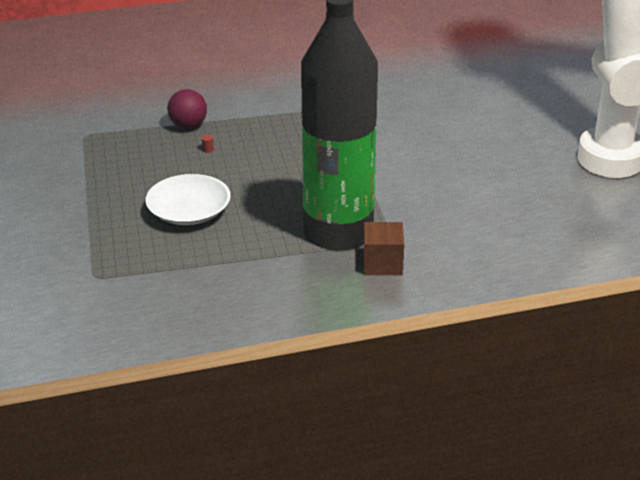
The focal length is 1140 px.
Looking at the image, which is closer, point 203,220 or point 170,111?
point 203,220

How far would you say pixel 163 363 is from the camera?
1044mm

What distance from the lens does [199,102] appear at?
5.279 ft

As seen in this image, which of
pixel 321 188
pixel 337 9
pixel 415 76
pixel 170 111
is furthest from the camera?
pixel 415 76

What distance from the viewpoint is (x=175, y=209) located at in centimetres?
146.7

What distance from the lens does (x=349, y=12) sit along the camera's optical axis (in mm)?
1251

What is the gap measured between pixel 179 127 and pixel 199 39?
11.79 inches

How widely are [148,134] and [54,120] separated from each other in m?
0.149

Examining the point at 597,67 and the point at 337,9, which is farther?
the point at 597,67

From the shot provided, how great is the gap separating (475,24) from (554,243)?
622mm

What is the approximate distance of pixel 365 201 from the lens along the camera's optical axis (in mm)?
1374

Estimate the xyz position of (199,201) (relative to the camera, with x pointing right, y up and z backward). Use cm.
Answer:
(-15.6, 5.0, -148.2)

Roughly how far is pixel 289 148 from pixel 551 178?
36.1 centimetres

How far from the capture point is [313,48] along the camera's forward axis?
50.26 inches

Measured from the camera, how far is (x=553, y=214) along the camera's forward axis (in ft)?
4.801

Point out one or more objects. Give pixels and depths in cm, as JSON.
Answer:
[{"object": "bottle", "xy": [338, 131], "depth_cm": 130.1}, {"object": "ball", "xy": [187, 109], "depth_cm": 160.1}]

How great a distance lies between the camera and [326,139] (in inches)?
51.60

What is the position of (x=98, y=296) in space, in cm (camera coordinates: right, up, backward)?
(-25.8, -6.6, -133.3)
